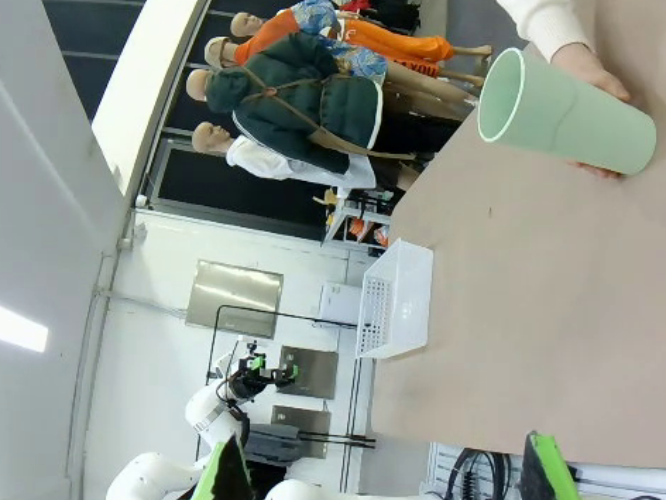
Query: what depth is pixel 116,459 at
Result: 12.1 feet.
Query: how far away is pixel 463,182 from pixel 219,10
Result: 15.6 feet.
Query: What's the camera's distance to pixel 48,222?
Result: 9.1 feet.
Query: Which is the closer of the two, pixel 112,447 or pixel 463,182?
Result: Pixel 463,182.
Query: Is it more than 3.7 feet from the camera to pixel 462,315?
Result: No.
